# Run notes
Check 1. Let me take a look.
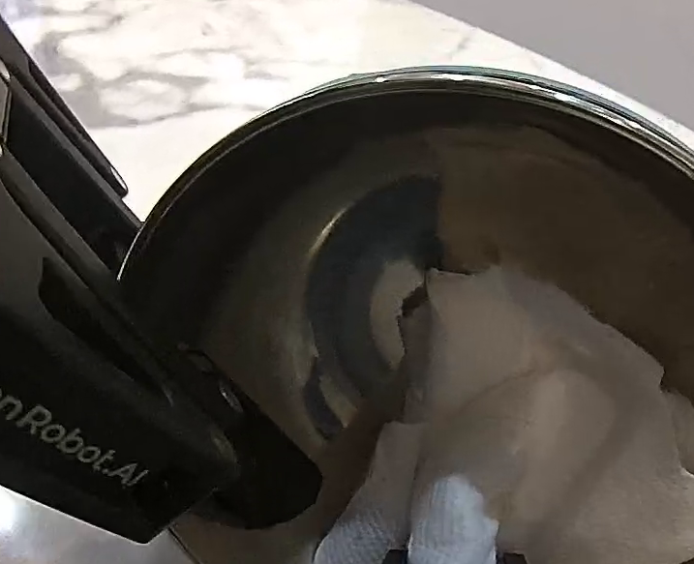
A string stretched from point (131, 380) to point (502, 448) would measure 0.066 m.
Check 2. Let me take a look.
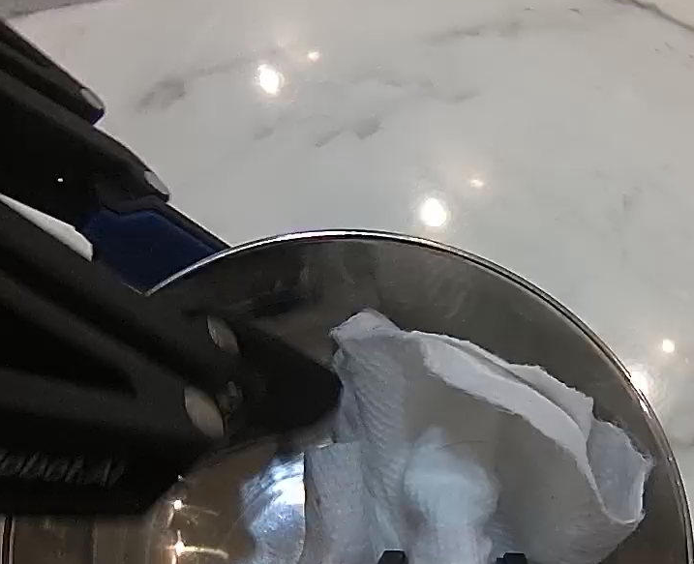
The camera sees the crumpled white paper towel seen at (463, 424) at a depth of 0.126 m.
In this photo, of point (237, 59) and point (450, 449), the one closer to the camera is point (450, 449).
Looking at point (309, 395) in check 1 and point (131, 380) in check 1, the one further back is point (309, 395) in check 1.
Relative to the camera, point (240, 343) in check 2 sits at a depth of 0.123 m.
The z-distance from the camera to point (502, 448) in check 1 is 0.120 m.
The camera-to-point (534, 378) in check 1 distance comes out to 0.118 m.
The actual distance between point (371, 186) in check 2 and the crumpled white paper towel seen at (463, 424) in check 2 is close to 0.135 m.
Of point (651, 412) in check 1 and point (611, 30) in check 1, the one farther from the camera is point (611, 30) in check 1.
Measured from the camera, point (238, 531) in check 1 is 0.135 m away.
